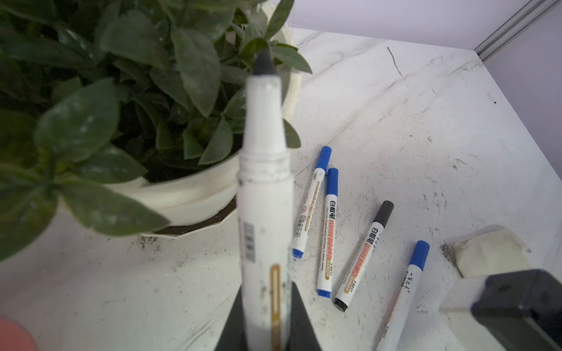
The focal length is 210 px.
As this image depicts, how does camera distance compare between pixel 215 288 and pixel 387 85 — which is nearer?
pixel 215 288

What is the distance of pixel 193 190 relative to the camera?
80mm

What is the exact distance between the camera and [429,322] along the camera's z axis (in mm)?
242

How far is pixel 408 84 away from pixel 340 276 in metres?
0.352

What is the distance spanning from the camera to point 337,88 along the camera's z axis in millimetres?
341

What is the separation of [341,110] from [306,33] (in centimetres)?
15.5

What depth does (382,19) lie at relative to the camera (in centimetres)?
42.0

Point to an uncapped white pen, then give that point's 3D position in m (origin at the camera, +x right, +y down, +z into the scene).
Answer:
(264, 193), at (-0.004, 0.004, 0.046)

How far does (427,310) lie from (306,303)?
147mm

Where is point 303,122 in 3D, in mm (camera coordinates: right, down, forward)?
(31, -69, 296)

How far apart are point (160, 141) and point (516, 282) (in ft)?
0.594

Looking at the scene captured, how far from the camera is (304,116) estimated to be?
0.984ft

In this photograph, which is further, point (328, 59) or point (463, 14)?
point (463, 14)

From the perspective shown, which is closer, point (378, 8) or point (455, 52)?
point (378, 8)

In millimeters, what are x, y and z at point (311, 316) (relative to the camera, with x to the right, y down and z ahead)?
(29, 130, 207)

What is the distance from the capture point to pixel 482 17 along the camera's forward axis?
0.472 meters

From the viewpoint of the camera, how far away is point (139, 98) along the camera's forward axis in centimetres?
8.2

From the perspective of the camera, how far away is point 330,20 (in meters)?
0.395
